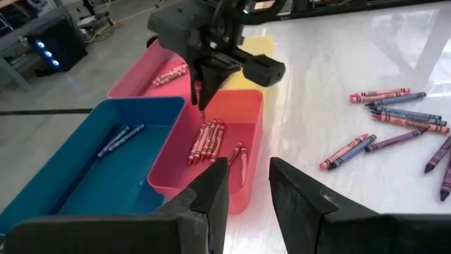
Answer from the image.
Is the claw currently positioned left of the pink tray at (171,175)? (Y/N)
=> N
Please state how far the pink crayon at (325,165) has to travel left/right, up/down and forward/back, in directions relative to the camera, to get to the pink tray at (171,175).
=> 21.8 cm left, 1.8 cm down, 2.5 cm forward
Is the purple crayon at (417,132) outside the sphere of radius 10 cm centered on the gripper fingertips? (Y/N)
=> Y
